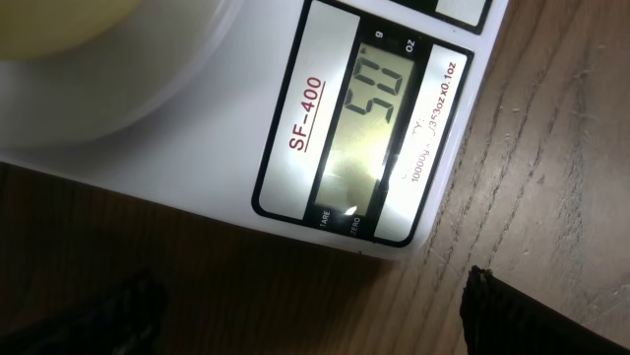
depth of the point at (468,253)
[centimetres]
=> 12.8
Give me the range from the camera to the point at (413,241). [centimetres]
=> 11.0
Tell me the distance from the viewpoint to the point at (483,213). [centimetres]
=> 12.6
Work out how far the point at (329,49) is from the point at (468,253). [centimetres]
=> 9.5
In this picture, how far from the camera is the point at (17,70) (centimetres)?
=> 7.9
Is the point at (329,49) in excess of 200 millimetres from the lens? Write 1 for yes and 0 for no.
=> 0
